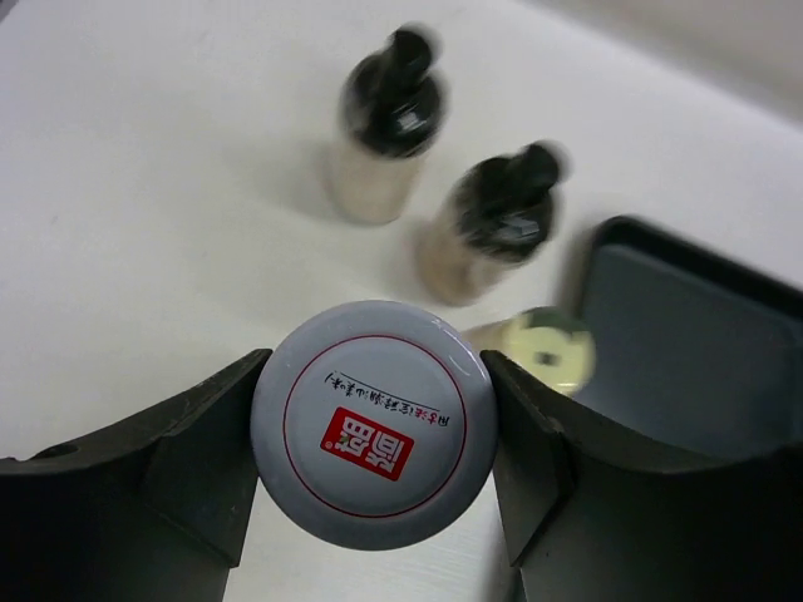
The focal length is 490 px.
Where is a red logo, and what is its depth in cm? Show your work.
Location: (358, 439)
Edge pixels: (329, 427), (406, 461)
Span in pixels = √((406 − 329)² + (461 − 427)²) = 84 px
Real span ≈ 2.0 cm
Depth = focal length × real span ÷ span in pixels = 490 × 2.0 ÷ 84 = 11.7 cm
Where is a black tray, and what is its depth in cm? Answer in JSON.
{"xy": [698, 335], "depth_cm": 40.1}
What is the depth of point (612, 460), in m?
0.065
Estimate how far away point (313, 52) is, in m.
0.398
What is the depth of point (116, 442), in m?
0.080
